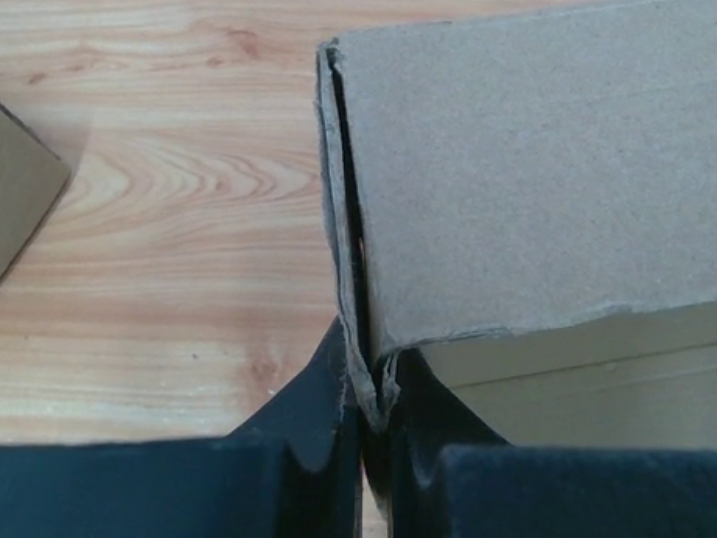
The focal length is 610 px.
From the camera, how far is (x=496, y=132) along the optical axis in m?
0.10

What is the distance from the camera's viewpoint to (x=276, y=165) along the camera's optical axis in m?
0.30

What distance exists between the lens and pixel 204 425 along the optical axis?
0.852ft

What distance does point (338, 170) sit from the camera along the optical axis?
0.324ft

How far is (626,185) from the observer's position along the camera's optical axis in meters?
0.09

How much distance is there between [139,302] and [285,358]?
0.07 m

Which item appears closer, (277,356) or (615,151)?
(615,151)

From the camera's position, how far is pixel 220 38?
328 millimetres

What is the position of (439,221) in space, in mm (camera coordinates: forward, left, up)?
(92, -12, 7)

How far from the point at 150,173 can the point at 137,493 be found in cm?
29.1

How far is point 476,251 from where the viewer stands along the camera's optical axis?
90 millimetres

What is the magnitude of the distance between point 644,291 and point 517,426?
0.510 feet

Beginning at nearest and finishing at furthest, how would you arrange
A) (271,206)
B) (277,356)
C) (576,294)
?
1. (576,294)
2. (277,356)
3. (271,206)

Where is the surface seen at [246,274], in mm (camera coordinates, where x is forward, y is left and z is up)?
(281, 51, -2)

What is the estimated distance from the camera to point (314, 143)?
30.1 centimetres

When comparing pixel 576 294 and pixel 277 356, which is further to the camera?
pixel 277 356

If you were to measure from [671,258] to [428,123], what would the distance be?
0.140 ft

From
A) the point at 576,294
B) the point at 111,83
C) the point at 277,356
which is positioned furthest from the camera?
the point at 111,83

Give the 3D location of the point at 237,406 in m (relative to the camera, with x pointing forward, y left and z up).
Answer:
(0.261, 0.051, -0.058)

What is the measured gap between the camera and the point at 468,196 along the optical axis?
0.307ft

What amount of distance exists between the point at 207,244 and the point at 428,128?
206 mm

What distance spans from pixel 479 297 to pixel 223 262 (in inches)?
8.37

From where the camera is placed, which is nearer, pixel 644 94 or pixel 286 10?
pixel 644 94
